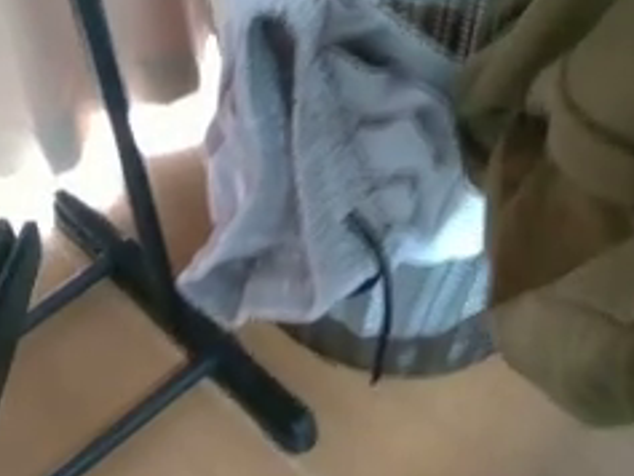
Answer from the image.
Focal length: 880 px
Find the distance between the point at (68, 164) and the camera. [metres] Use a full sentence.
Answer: The camera is separated from the point at (68, 164) by 0.886 m.
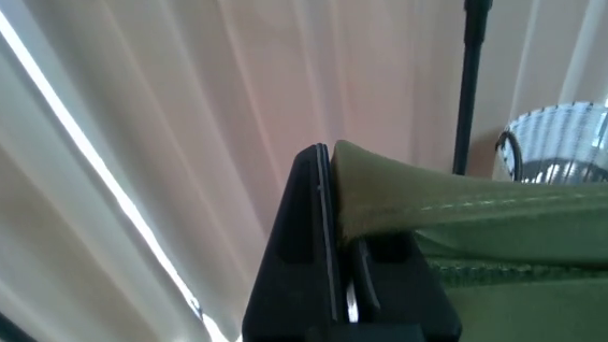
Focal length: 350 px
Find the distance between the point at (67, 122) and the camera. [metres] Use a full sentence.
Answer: The camera is separated from the point at (67, 122) by 0.481 m.
